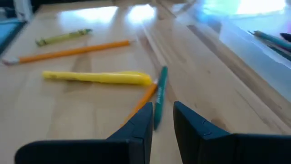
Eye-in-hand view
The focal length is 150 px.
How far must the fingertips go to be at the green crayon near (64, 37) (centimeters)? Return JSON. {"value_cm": 24.0}
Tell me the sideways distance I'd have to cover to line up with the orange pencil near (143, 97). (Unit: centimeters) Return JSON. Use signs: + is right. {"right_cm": -1.6}
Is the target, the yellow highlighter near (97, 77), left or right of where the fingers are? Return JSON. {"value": "left"}
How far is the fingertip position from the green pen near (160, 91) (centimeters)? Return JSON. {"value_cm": 5.7}
